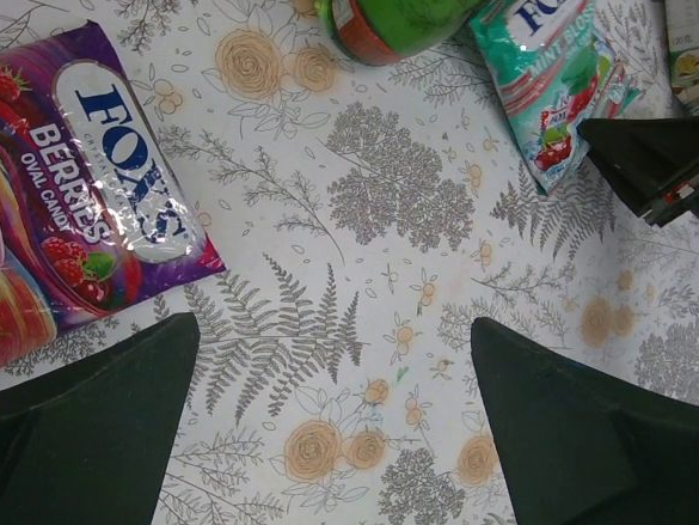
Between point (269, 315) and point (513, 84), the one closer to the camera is point (269, 315).
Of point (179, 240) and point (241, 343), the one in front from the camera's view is point (179, 240).
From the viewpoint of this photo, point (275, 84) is 0.275 m away.
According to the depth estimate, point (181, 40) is 0.249 m from the camera.
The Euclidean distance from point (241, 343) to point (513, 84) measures 0.254 m.
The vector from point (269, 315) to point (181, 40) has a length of 0.159 m.
